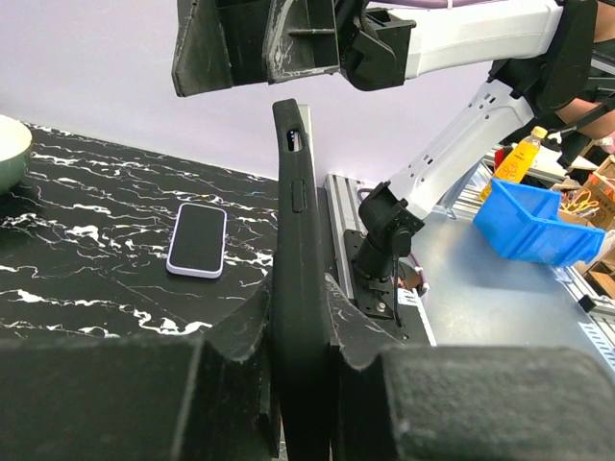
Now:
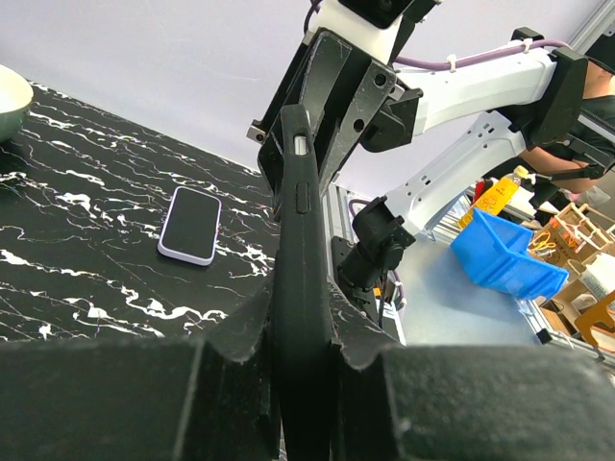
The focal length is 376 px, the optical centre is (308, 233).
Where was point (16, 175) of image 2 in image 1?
[27, 216]
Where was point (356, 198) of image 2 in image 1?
[365, 187]
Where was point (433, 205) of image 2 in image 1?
[440, 183]
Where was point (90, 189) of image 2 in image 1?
[98, 219]
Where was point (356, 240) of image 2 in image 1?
[366, 230]
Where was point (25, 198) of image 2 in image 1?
[36, 237]
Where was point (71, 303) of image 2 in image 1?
[86, 332]
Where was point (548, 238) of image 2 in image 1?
[589, 197]
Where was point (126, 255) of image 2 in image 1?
[136, 279]
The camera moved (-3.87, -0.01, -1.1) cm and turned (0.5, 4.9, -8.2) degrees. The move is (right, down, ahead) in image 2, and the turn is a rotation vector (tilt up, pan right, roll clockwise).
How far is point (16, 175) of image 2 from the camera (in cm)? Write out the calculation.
In image 1: (27, 216)
Lens distortion: small
With the camera's turn undone = (27, 216) rotated by (-0.5, -4.9, 8.2) degrees = (-21, 173)
Disparity in x = -21 - 16 = -37 px
Pixels from centre = -21 - 308 = -329 px
Depth = (focal length × move right - pixels from centre × move ahead) / disparity = (376 × (-3.87) - (-329) × (-1.1)) / (-37) = (-1455.12 - 361.9) / (-37) = -1817.02 / (-37) = 49.1 cm
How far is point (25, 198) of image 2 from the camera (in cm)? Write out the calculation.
In image 1: (36, 237)
Lens distortion: small
With the camera's turn undone = (36, 237) rotated by (-0.5, -4.9, 8.2) degrees = (-14, 197)
Disparity in x = -14 - 25 = -39 px
Pixels from centre = -14 - 308 = -322 px
Depth = (focal length × move right - pixels from centre × move ahead) / disparity = (376 × (-3.87) - (-322) × (-1.1)) / (-39) = (-1455.12 - 354.2) / (-39) = -1809.32 / (-39) = 46.4 cm
